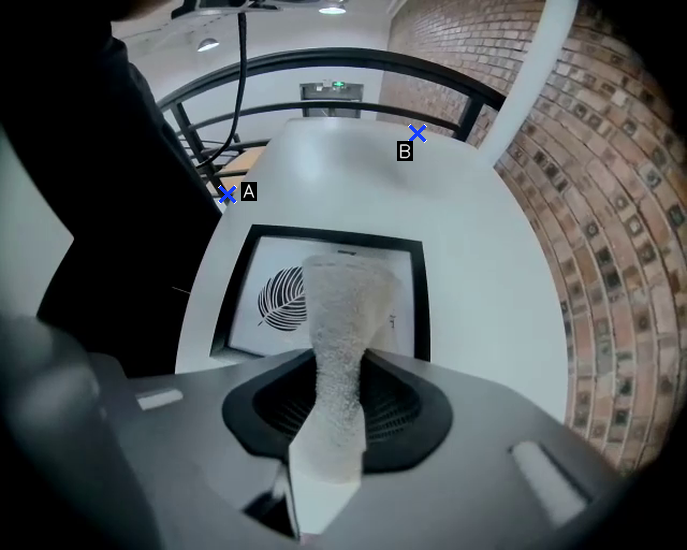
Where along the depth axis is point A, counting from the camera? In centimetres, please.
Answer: Approximately 89.7 cm.
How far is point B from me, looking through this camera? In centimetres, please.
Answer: 33.5 cm, roughly.
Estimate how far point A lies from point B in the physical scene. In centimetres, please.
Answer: Close to 114.6 cm.
